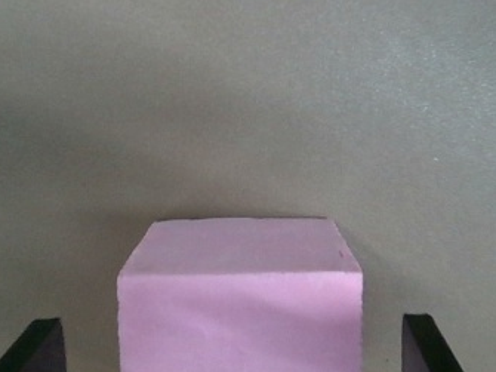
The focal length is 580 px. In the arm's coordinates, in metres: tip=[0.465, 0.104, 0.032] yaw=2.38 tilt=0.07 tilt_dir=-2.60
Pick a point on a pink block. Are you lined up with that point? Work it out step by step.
Pink block: at (242, 340)
Spot straight below the gripper: (233, 328)
Error right in the picture ≈ 0.004 m
Error up in the picture ≈ 0.006 m (as if seen from straight overhead; perspective puts the point's pixel below the landing spot)
Picture right, in the arm's axes = (cos(yaw), sin(yaw)) = (cos(2.38), sin(2.38)) = (-0.724, 0.690)
Picture up, in the arm's axes = (-sin(yaw), cos(yaw)) = (-0.690, -0.724)
Move = error right * picture right + error up * picture up = 0.004 * (-0.724, 0.690) + 0.006 * (-0.690, -0.724) = (-0.007, -0.002) m
Target = tip + move = (0.465, 0.104) + (-0.007, -0.002) = (0.458, 0.102) m
Distance to move = sqrt((-0.007)^2 + (-0.002)^2) = 0.007 m
Lined up (within 0.02 m)? 0.007 < 0.02, so yes
